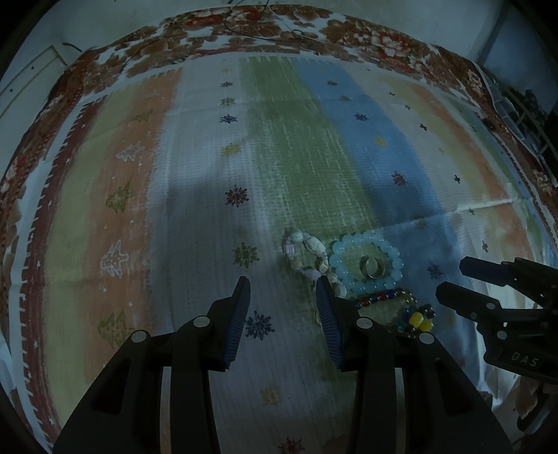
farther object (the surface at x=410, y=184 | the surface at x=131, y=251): The surface at x=410, y=184.
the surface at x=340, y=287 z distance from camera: 7 inches.
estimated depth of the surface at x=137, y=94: 11 inches.
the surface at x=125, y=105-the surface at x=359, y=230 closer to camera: The surface at x=359, y=230.
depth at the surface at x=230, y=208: 8 inches.
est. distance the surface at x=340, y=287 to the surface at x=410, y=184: 6 inches.
